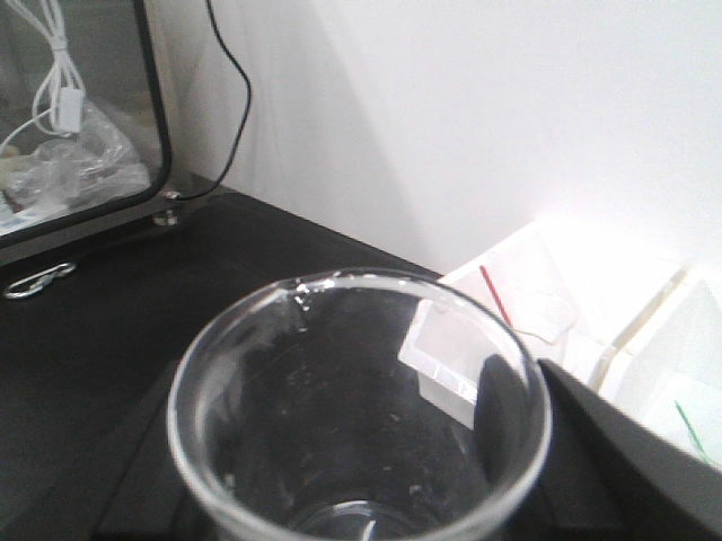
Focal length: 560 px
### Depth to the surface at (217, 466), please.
0.091 meters

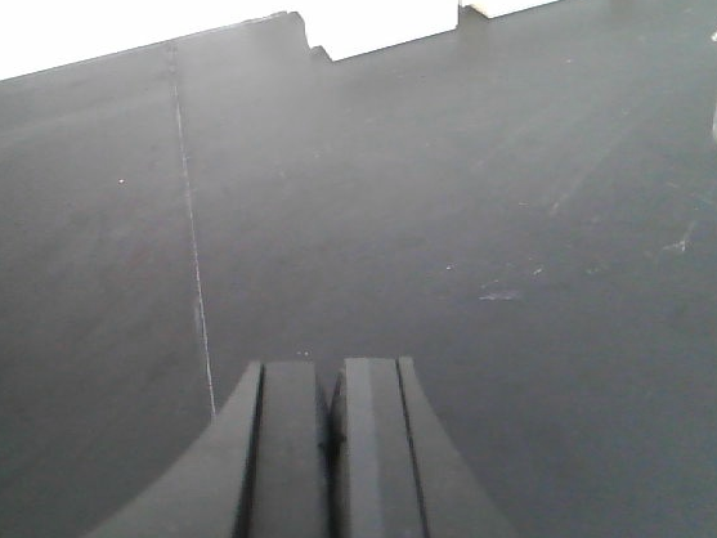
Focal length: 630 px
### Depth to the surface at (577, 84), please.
0.488 meters

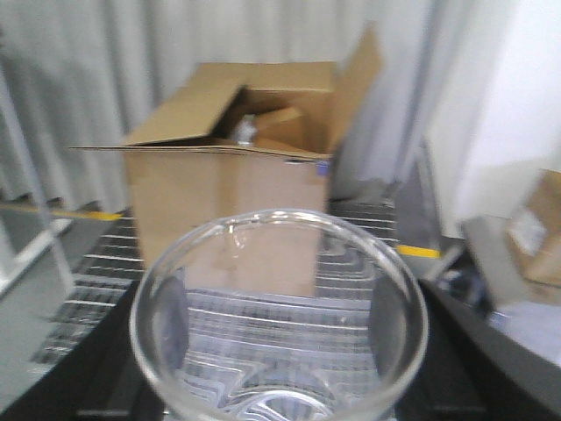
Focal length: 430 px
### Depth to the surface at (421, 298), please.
0.101 meters

